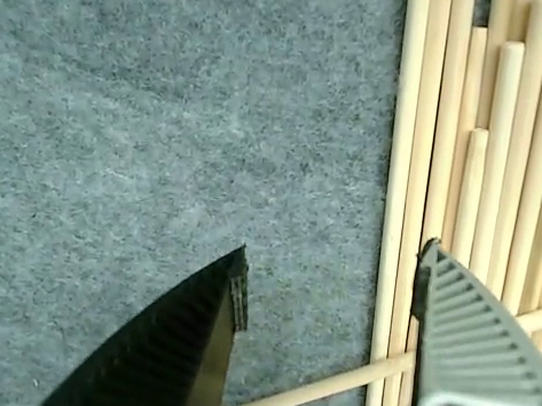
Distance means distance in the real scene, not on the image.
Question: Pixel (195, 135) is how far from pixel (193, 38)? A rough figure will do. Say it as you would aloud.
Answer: three centimetres

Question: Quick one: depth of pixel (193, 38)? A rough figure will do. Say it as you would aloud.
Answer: fourteen centimetres

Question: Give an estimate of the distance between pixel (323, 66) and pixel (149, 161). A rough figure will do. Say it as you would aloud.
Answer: six centimetres

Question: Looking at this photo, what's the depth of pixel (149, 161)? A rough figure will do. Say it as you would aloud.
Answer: sixteen centimetres

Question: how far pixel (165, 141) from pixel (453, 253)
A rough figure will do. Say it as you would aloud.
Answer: nine centimetres

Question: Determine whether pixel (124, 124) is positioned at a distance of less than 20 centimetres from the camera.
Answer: yes

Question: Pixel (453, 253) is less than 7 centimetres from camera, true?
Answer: no

